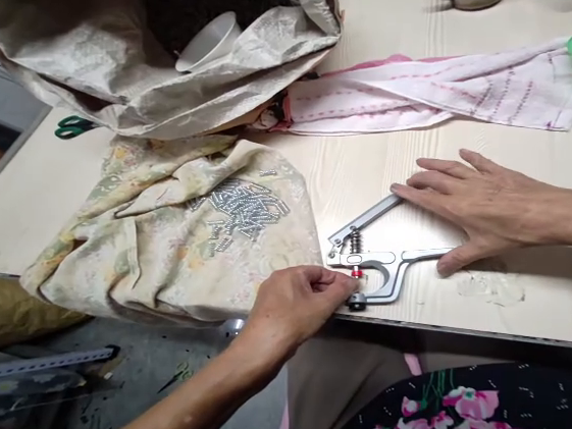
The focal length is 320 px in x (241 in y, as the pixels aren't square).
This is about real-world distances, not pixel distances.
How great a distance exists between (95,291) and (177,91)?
30.9 centimetres

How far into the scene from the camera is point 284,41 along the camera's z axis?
347 mm

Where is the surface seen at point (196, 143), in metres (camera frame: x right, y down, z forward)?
(-0.108, -0.123, 0.439)

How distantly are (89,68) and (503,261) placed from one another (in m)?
0.504

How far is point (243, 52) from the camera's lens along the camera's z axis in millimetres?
335

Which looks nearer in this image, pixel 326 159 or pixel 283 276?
pixel 283 276

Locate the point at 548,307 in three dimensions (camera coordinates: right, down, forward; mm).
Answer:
(222, 106, 237)

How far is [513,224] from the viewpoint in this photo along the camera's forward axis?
0.654ft

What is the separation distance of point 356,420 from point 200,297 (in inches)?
9.12

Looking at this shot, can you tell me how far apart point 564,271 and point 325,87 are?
0.374 meters

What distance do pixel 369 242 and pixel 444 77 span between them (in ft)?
0.890

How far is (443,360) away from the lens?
35.7 cm

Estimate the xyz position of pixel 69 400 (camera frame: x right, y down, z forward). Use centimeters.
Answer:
(-66.1, 77.9, 123.5)

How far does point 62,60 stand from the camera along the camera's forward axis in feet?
1.257

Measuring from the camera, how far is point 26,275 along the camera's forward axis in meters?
0.477

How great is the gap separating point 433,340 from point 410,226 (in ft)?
0.667

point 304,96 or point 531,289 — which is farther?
point 304,96

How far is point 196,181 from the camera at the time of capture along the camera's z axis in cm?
41.9

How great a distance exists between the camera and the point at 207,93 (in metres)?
0.376

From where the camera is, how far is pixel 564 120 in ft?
0.934
